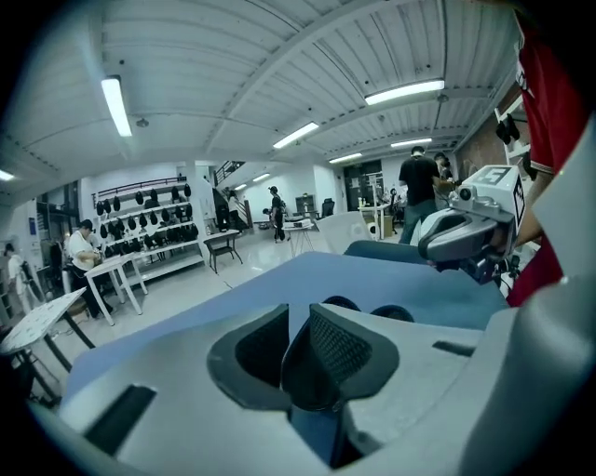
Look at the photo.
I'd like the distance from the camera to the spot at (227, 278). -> 218.3 cm
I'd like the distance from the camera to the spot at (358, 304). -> 25.7 cm
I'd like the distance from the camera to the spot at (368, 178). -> 453.5 cm
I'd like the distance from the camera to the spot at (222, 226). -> 431.2 cm
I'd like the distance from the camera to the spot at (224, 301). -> 32.1 cm
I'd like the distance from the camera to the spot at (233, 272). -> 239.7 cm
